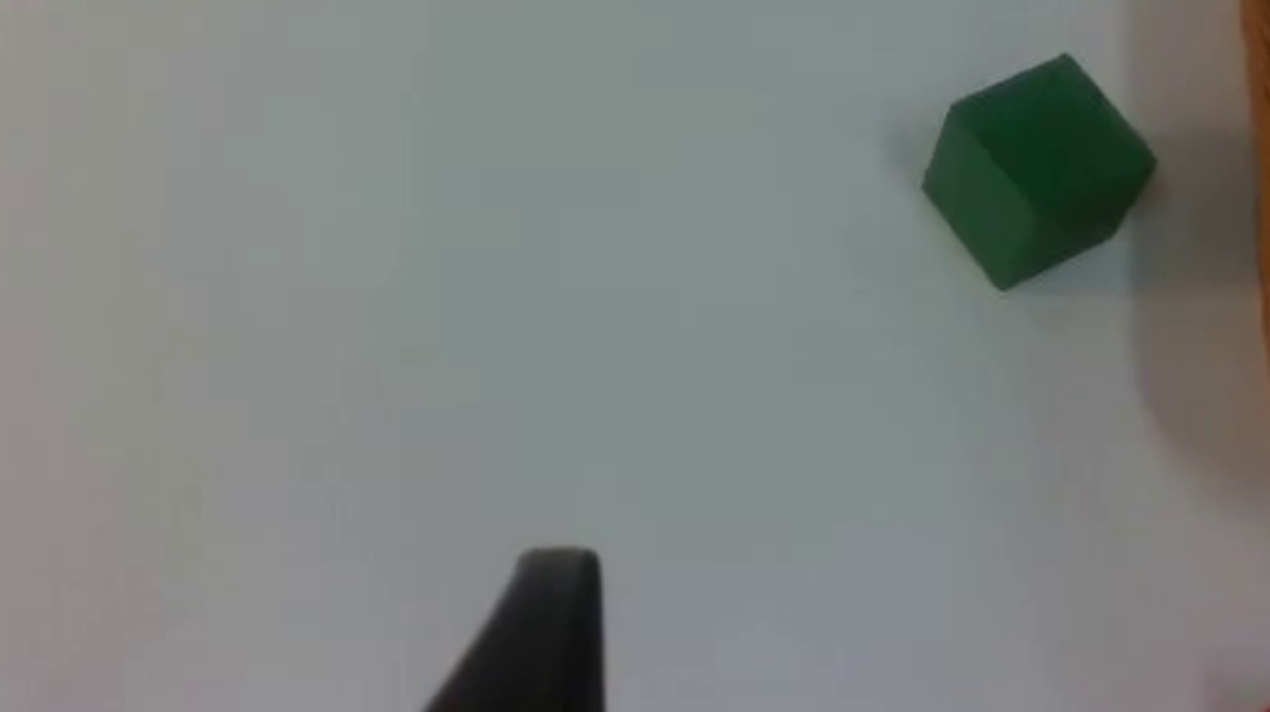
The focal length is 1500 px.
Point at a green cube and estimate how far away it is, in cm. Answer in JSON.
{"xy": [1037, 173], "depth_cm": 47.9}
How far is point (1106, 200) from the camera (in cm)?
48.8
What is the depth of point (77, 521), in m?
0.45
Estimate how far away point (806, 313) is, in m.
0.51
